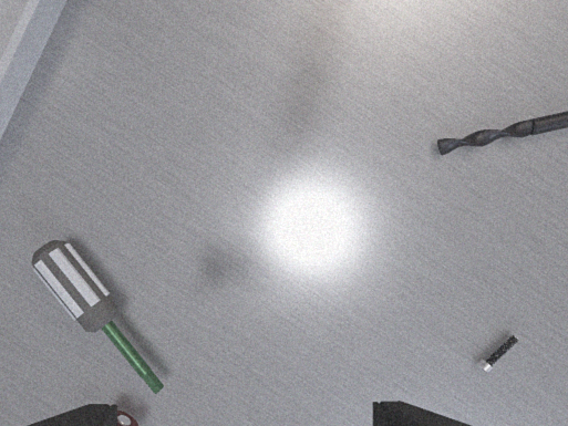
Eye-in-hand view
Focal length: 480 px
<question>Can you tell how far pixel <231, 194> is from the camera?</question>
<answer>Approximately 220 millimetres</answer>
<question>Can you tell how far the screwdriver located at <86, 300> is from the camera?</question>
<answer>Approximately 202 millimetres</answer>
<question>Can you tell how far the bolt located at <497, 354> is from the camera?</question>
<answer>Approximately 223 millimetres</answer>
